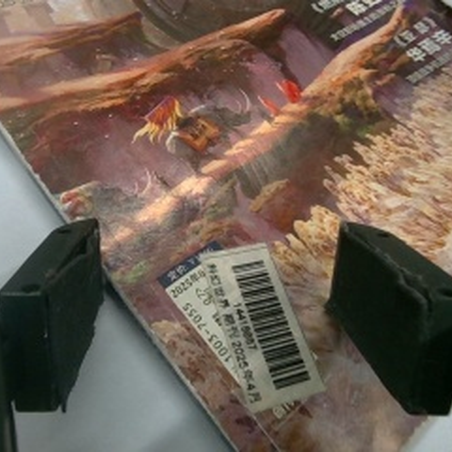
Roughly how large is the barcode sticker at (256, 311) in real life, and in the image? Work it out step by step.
Actual size ≈ 3.9 cm
Edge pixels: (236, 250), (287, 402)
Size in the image = √((287 - 236)² + (402 - 250)²) = 160 px
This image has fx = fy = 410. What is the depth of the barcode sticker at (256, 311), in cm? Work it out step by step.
Distance = focal length × actual size / size in the image = 410 × 3.9 / 160 = 10.0 cm
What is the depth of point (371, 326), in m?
0.078
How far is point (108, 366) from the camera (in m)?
0.097
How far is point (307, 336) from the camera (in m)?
0.096
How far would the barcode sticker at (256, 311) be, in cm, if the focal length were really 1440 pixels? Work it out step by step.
Distance = focal length × actual size / size in the image = 1440 × 3.9 / 160 = 35.1 cm
